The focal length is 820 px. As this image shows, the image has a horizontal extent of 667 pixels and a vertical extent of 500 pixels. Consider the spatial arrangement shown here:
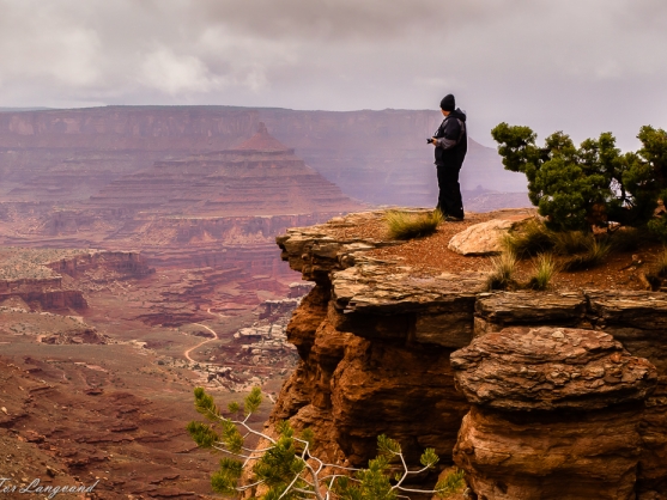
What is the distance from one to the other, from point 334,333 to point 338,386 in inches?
78.9

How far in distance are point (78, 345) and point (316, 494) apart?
5868 centimetres

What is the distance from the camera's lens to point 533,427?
34.3 feet

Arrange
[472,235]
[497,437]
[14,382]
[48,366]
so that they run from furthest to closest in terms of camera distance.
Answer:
1. [48,366]
2. [14,382]
3. [472,235]
4. [497,437]

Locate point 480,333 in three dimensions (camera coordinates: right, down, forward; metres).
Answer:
(2.17, 1.23, 12.14)

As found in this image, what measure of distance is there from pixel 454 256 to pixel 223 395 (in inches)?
1432

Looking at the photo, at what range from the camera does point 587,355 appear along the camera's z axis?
10658 mm

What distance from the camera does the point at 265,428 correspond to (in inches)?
837

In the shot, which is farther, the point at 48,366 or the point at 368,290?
the point at 48,366

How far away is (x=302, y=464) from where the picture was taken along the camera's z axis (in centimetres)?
1128

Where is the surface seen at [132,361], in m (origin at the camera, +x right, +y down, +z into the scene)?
(-15.36, 8.55, 62.66)

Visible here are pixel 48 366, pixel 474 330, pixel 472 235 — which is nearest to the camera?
pixel 474 330

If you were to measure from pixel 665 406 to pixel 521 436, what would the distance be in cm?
263

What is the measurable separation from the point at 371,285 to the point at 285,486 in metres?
3.75

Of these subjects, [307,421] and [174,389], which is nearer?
[307,421]

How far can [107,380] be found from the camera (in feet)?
182

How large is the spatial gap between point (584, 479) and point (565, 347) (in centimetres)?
168

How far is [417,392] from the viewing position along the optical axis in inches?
549

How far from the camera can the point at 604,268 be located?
13.8 meters

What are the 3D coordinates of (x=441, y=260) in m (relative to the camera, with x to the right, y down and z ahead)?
(1.97, 0.19, 15.08)

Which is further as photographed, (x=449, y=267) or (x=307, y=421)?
(x=307, y=421)

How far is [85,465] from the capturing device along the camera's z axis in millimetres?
36273

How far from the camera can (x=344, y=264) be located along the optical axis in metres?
16.1
